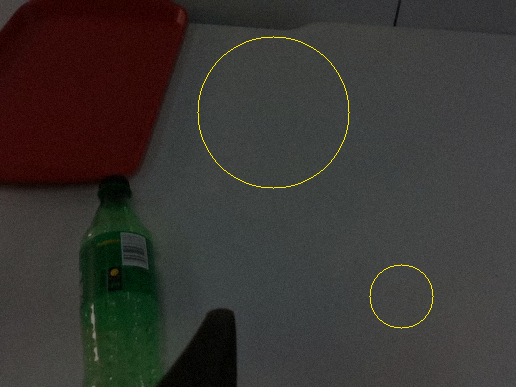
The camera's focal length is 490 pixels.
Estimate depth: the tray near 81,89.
24.2 inches
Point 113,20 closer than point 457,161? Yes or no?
No
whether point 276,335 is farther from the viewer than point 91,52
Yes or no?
No
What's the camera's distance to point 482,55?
25.8 inches
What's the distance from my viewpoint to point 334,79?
24.8 inches
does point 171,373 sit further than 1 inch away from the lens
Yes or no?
Yes
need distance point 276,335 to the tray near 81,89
15.7 inches
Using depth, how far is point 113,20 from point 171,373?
28.5 inches
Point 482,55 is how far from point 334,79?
8.1 inches
